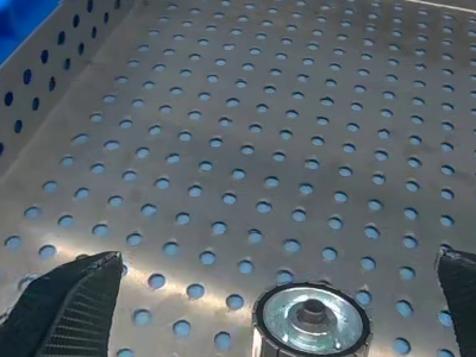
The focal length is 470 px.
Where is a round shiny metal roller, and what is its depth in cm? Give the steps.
Location: (311, 332)
Endpoints: (253, 344), (367, 351)
Size in pixels = sqrt((367 - 253)^2 + (351 - 344)^2) = 114 px
Real size ≈ 4.4 cm
Depth = focal length * real size / size in pixels = 470 * 4.4 / 114 = 18.1 cm
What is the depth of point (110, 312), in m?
0.097
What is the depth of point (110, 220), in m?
0.251
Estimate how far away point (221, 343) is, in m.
0.210
